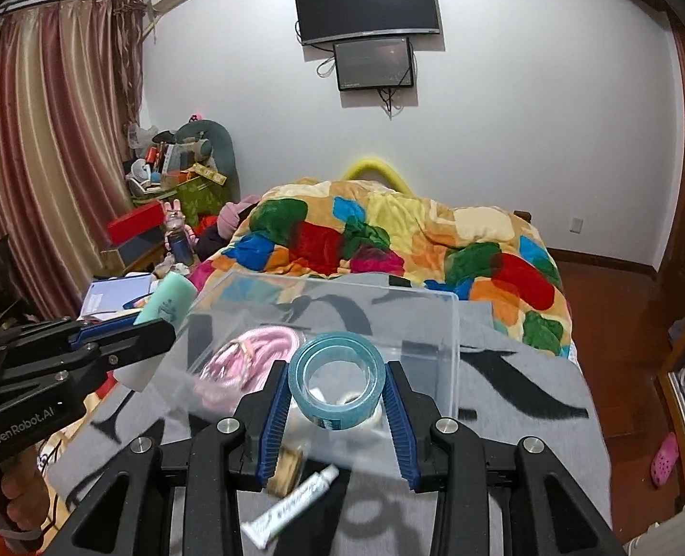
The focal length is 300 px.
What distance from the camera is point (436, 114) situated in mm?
1365

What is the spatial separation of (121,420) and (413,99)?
1.70 m

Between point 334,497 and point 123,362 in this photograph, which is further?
point 334,497

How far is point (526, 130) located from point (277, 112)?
1.44 metres

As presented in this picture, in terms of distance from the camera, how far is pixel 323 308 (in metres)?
0.32

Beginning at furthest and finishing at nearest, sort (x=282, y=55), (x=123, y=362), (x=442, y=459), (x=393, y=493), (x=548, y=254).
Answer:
1. (x=282, y=55)
2. (x=548, y=254)
3. (x=393, y=493)
4. (x=123, y=362)
5. (x=442, y=459)

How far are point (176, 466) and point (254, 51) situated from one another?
77.97 inches

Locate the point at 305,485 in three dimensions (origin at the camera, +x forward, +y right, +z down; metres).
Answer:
(0.173, -0.026, 0.148)

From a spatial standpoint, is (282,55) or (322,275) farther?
(282,55)

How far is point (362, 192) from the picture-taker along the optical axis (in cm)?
87.3

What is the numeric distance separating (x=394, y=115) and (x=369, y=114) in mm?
137

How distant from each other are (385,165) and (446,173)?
350 millimetres

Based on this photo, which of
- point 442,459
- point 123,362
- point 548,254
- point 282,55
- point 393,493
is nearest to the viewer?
point 442,459

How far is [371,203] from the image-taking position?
84.8 cm

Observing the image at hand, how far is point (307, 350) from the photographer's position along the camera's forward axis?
12.0cm

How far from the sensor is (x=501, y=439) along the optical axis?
19.9cm

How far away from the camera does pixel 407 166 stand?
157.9cm

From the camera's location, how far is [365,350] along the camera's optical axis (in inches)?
4.78

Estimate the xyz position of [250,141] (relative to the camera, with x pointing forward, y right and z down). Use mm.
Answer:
(1690, -578, -879)

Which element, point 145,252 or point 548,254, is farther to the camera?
point 145,252

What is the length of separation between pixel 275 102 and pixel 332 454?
182.7cm

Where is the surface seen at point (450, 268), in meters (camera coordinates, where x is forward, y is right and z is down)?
(0.706, 0.269, -0.025)

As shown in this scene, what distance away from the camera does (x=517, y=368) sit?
0.872 feet
